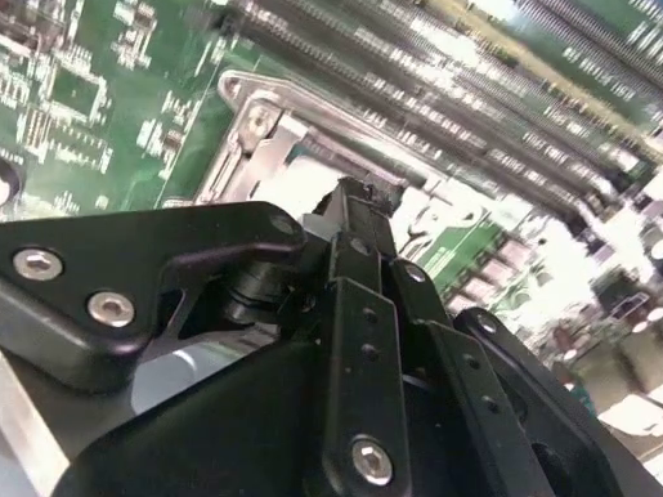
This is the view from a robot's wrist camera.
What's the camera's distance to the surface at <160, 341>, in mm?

92 mm

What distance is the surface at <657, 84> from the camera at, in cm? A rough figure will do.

15 cm

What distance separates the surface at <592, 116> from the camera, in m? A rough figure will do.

0.16 m

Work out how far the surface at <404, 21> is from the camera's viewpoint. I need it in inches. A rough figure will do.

6 in

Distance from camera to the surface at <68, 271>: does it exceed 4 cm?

yes

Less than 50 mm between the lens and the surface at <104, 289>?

no

